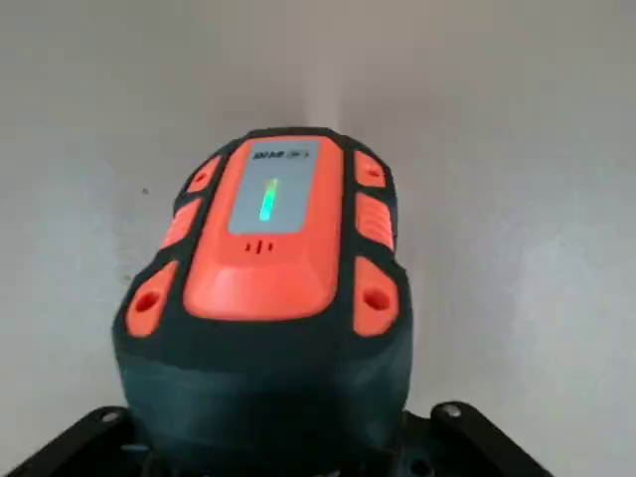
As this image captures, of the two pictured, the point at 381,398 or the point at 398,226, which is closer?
the point at 381,398

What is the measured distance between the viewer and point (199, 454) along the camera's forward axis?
0.07 meters

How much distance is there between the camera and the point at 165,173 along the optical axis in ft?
0.65

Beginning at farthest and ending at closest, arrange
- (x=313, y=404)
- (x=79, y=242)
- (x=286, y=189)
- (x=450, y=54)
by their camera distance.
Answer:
(x=79, y=242)
(x=450, y=54)
(x=286, y=189)
(x=313, y=404)

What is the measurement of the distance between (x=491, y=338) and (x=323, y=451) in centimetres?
16.5

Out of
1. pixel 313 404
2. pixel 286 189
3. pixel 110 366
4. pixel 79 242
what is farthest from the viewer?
pixel 110 366

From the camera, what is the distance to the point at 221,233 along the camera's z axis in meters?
0.09

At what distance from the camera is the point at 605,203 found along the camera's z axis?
0.600 ft

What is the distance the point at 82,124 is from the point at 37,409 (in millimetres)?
193

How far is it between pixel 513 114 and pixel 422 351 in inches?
5.11

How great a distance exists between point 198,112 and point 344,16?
82mm

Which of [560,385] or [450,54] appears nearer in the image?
[450,54]

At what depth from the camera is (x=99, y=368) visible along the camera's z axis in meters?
0.24

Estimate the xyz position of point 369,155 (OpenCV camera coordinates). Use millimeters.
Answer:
(15, -26, 117)

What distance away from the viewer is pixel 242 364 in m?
0.07

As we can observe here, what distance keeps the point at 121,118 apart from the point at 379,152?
13.1 cm

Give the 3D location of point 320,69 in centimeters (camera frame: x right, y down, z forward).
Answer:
(0.1, -8.0, 17.8)

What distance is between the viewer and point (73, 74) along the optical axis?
18.9cm

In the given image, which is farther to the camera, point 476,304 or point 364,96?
point 476,304

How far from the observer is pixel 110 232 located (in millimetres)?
212

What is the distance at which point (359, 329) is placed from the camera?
7.2 cm

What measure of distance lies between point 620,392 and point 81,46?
13.13 inches

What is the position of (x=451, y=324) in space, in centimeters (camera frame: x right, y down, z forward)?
(7.2, 4.6, 20.8)
